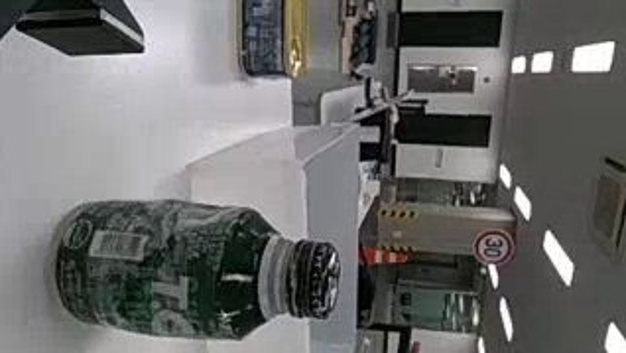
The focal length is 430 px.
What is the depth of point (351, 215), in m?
0.61
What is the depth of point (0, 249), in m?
0.19
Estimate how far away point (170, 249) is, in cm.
19.5
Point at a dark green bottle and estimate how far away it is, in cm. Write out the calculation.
Position in the image: (172, 269)
Endpoints: (52, 261), (337, 279)
Span in pixels = √((337 − 52)² + (279 − 261)²) = 286 px
Physical span ≈ 13.7 cm
Distance = focal length × physical span ÷ span in pixels = 430 × 13.7 ÷ 286 = 20.6 cm
